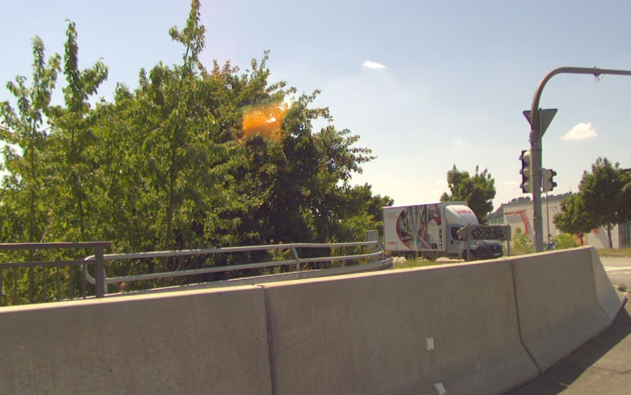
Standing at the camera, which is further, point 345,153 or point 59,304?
point 345,153

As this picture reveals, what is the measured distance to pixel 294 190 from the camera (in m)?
13.1

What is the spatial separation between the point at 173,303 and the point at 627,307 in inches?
315

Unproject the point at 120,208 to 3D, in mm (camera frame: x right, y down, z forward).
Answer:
(-3805, 206, 9928)

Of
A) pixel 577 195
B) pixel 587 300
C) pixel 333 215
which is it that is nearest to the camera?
pixel 587 300

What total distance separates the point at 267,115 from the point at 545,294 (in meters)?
9.98

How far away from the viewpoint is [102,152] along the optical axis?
8.00 metres

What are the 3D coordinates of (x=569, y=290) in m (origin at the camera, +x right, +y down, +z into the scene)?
(3.22, 1.15, 7.10)

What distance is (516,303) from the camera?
5565 mm

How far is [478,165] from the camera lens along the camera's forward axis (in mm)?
53841

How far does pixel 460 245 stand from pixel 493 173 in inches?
1048

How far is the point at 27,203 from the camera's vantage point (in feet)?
21.1

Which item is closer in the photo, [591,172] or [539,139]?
[539,139]

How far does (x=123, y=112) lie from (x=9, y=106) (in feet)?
8.06

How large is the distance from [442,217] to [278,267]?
70.3ft

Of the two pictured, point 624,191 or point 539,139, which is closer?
point 539,139

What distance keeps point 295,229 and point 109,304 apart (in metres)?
7.36

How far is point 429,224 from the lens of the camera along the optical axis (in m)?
30.6

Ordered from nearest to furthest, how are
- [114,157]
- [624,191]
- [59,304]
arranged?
[59,304] → [114,157] → [624,191]

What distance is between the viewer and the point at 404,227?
105ft

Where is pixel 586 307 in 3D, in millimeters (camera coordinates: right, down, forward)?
(3692, 1467, 7622)

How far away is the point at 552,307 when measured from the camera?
6511 mm

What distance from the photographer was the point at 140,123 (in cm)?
860
